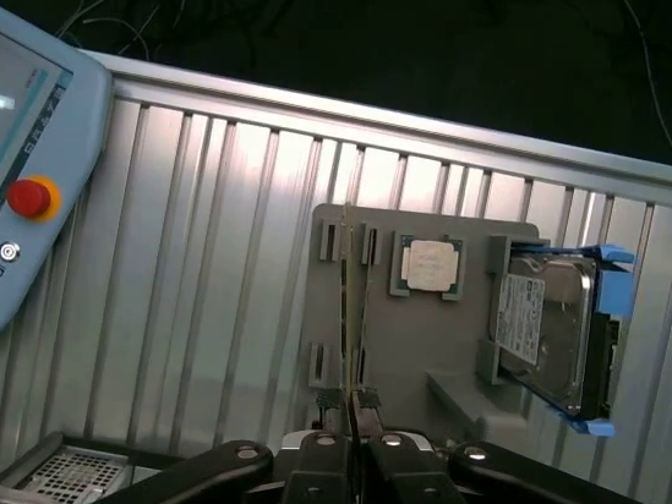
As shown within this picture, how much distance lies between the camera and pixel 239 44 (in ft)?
4.00

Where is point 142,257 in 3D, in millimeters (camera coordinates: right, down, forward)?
(-176, 5, 431)

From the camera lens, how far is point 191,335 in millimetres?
435

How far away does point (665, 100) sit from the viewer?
1.33m

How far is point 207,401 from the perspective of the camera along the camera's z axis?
43.6 cm

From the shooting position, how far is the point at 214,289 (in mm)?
436

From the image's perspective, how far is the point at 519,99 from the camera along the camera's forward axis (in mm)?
1276

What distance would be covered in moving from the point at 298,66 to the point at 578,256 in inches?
41.33

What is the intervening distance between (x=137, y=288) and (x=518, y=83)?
1.17 metres

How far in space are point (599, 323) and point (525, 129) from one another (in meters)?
1.10

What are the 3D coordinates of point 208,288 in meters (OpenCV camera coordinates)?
(-0.116, 0.033, 0.435)

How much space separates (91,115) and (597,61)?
1347 mm

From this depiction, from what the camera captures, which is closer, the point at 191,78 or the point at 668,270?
the point at 191,78

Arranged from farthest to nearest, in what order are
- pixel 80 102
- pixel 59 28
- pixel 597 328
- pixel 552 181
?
pixel 59 28, pixel 552 181, pixel 80 102, pixel 597 328

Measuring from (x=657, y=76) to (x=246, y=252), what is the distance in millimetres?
1390

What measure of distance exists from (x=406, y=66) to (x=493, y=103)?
24.7cm

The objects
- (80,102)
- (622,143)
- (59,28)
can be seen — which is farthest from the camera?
(622,143)

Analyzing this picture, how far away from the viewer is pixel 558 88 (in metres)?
1.29

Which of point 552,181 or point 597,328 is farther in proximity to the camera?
point 552,181

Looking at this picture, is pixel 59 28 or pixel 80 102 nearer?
pixel 80 102

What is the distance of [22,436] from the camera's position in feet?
1.40

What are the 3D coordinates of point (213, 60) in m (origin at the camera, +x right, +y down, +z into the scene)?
(-0.314, -0.491, 1.218)

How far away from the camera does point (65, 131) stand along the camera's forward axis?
384 mm
